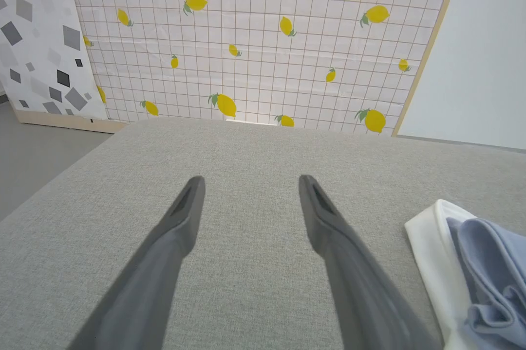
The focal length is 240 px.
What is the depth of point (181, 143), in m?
0.404
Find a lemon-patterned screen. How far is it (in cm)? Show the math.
Position in the image: (247, 59)
Opposite edges: (92, 66), (418, 66)
Apparent span = 418 - 92 = 326 px
Actual span ~ 128.3 cm
Depth = focal length * actual span / apparent span = 240 * 128.3 / 326 = 94.5 cm
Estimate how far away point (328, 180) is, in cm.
31.9
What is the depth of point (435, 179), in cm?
32.8
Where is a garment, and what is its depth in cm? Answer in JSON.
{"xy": [491, 262], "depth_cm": 16.4}
